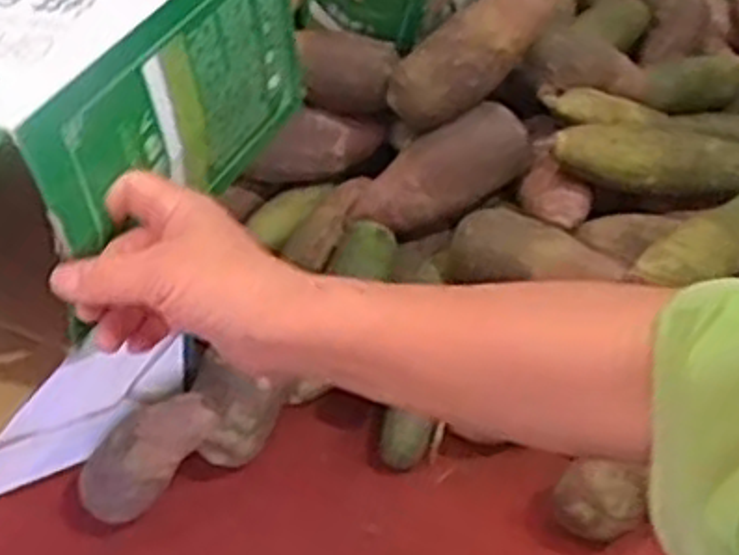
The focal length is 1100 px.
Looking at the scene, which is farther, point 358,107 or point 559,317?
point 358,107

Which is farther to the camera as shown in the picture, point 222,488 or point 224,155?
point 222,488

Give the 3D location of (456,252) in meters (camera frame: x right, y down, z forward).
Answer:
(0.074, -0.021, 0.955)

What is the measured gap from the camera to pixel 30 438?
2.879 feet

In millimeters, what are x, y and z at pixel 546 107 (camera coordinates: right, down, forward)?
(163, -158, 1040)

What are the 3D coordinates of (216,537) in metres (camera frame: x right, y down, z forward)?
(-0.124, 0.212, 0.882)

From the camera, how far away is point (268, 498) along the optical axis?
0.91 metres

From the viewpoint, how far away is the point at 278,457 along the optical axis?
935 millimetres

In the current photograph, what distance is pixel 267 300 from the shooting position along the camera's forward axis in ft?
1.59

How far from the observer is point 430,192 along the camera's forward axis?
0.99m

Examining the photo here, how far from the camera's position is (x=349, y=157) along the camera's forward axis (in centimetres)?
106.7

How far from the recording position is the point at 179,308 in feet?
1.63

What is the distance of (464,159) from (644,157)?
6.32 inches

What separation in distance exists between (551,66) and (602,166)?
12.2cm

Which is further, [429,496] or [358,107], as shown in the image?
[358,107]

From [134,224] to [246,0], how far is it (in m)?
0.16

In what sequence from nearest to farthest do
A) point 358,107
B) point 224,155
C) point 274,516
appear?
point 224,155 → point 274,516 → point 358,107

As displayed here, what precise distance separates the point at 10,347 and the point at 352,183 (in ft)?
1.81

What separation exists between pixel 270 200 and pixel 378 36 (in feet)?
0.63

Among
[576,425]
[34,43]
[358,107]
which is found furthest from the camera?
[358,107]

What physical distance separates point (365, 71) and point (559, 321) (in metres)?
0.61

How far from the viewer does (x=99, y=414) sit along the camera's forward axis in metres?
0.88

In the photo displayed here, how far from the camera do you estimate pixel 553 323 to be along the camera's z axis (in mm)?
472
